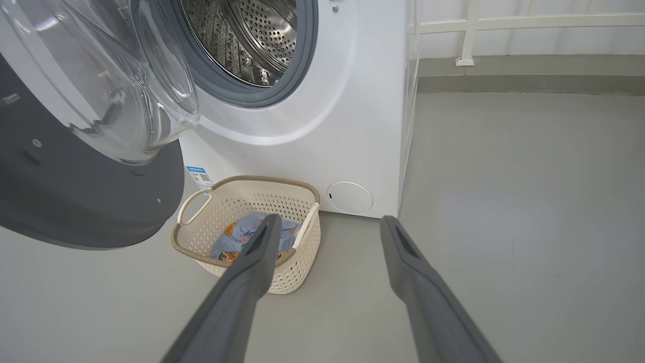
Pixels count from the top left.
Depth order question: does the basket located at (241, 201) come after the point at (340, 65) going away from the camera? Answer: Yes.
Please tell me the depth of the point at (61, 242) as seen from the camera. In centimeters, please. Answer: 21
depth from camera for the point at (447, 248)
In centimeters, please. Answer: 52
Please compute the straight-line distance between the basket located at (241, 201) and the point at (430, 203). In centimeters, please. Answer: 47
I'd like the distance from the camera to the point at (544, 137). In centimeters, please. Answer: 73
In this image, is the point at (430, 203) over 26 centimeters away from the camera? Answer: Yes.
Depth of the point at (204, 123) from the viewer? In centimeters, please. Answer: 56
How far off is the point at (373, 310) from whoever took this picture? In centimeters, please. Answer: 45
